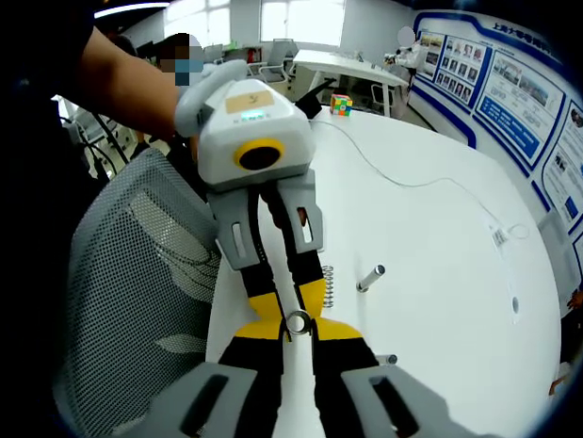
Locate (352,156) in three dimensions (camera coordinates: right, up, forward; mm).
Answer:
(133, 138, 407)

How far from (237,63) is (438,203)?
0.43m

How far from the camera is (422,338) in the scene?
0.605ft

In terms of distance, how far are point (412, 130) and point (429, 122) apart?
3.04m

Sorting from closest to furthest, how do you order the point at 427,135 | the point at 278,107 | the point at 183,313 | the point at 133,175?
the point at 278,107, the point at 133,175, the point at 183,313, the point at 427,135

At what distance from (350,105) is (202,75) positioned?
0.56 meters

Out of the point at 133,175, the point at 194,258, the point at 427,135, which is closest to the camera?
the point at 133,175

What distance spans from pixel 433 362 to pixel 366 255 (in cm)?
19.2

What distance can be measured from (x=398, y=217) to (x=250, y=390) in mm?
337

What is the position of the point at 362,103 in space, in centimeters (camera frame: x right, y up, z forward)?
(86.5, 146.1, 206.5)

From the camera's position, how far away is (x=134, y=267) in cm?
15.4

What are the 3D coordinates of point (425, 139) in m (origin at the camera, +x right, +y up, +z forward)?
(0.450, 0.274, 0.522)

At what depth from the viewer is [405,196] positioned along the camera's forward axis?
0.34 metres

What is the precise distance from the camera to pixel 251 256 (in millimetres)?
136

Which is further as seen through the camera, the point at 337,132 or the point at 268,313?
the point at 337,132

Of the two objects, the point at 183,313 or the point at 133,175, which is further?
the point at 183,313

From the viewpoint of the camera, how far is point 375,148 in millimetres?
440

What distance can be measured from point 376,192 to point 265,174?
0.896 feet

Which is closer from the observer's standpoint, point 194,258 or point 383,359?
point 383,359

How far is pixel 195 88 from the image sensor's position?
0.273ft

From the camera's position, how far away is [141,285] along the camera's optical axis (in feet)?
0.52

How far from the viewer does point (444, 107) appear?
80.37 inches

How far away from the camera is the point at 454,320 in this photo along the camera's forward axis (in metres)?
0.19
